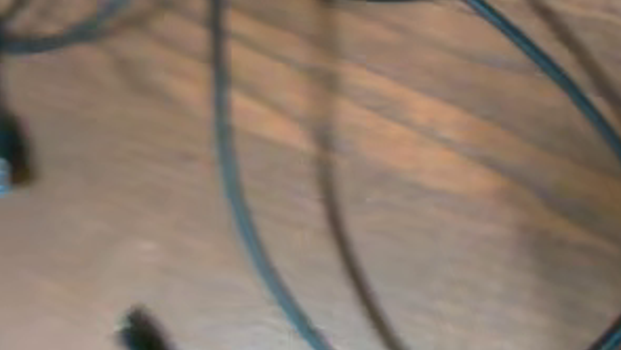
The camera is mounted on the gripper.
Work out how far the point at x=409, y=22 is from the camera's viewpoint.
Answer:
25.4 cm
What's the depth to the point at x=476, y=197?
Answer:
23.0 cm
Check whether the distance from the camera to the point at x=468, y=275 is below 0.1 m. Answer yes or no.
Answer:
No
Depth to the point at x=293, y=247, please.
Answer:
24.6 cm
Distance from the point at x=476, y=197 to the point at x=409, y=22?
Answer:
7.2 cm
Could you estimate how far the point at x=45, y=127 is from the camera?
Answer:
28.9 cm
